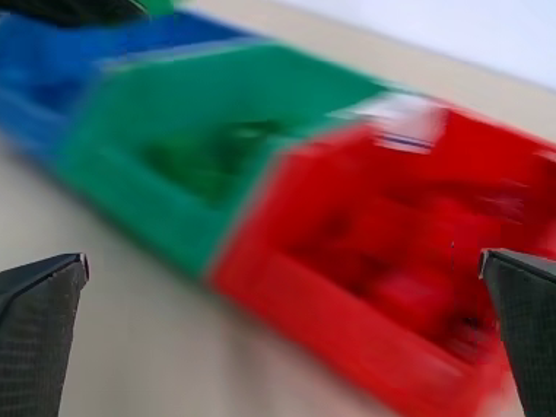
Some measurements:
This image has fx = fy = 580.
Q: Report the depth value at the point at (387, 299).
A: about 229 millimetres
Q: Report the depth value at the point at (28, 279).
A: about 78 millimetres
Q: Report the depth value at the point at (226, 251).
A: about 246 millimetres
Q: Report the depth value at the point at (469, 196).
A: about 311 millimetres
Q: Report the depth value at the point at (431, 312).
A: about 229 millimetres
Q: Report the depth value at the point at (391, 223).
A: about 280 millimetres
